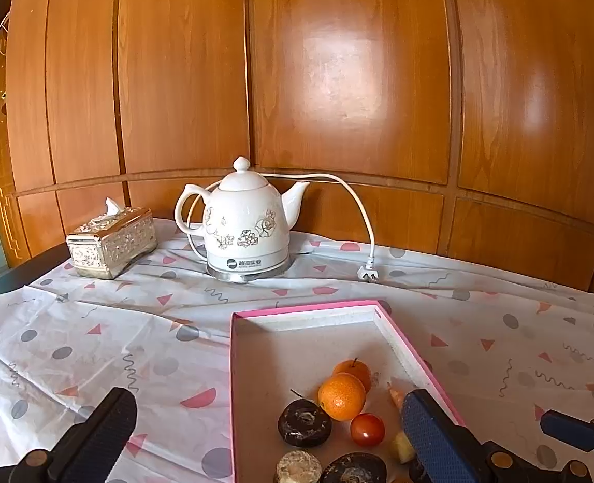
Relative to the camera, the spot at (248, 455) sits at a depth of 21.1cm.
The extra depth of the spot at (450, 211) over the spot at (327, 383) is 31.0cm.
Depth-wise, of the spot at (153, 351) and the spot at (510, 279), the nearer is the spot at (153, 351).
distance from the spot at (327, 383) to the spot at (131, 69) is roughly 80.7cm
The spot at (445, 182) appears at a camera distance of 53.4cm.
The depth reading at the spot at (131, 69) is 63.7cm.
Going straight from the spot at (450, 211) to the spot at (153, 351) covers 54.2cm.
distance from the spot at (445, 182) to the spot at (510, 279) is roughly 22.3cm
